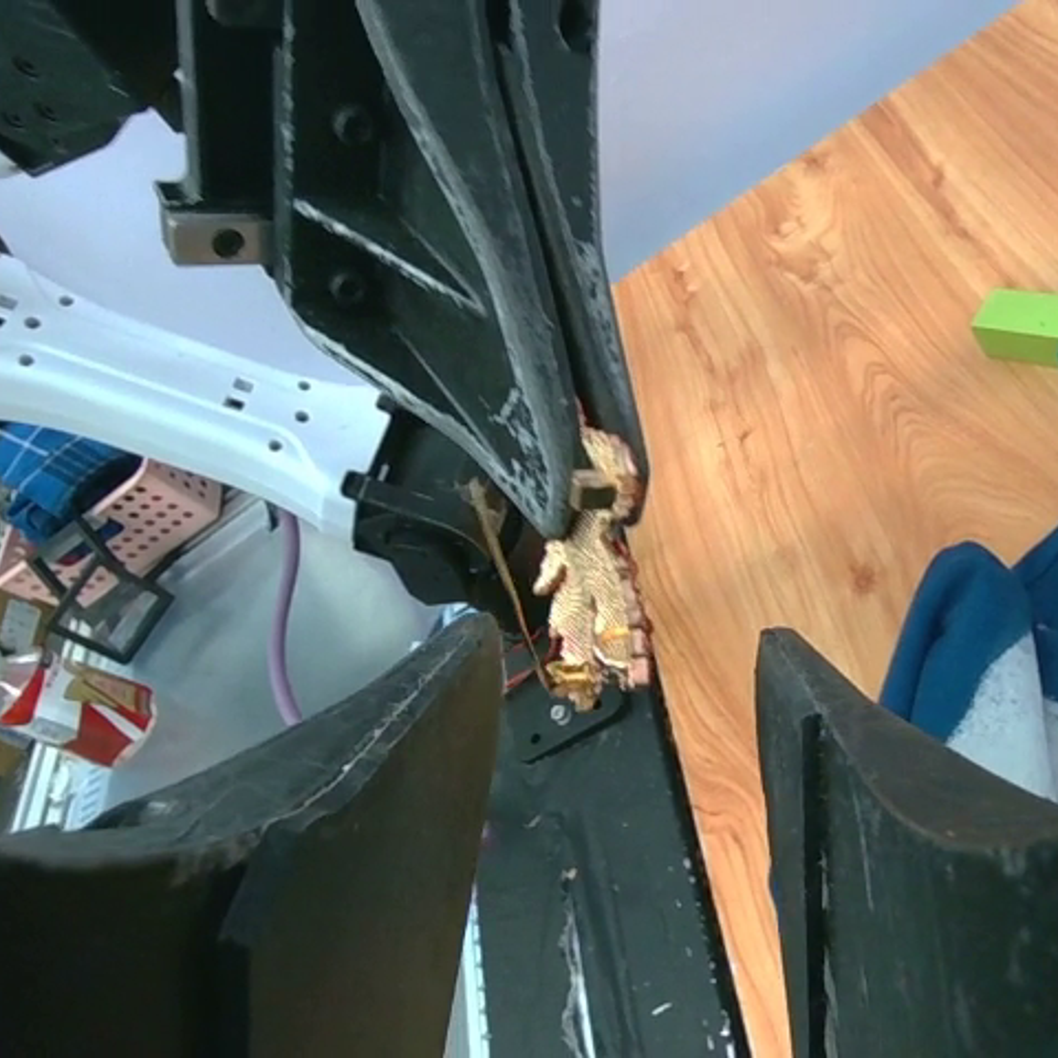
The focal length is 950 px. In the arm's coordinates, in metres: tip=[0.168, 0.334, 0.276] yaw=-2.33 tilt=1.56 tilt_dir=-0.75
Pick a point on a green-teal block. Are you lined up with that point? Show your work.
Green-teal block: pixel (1026, 320)
Going straight down, the gripper lands at: (625, 637)
Offset right in the image ≈ 0.067 m
Offset up in the image ≈ 0.273 m
Image right, in the arm's axes = (cos(yaw), sin(yaw)) = (cos(-2.33), sin(-2.33)) = (-0.688, -0.725)
Image up, in the arm's axes = (-sin(yaw), cos(yaw)) = (0.725, -0.688)
Move = offset right × image right + offset up × image up = 0.067 × (-0.688, -0.725) + 0.273 × (0.725, -0.688) = (0.152, -0.236) m
Target = tip + move = (0.168, 0.334) + (0.152, -0.236) = (0.320, 0.098) m
Distance to move = √(0.152² + (-0.236)²) = 0.281 m
Lined up (within 0.02 m)? 0.281 ≥ 0.02, so no
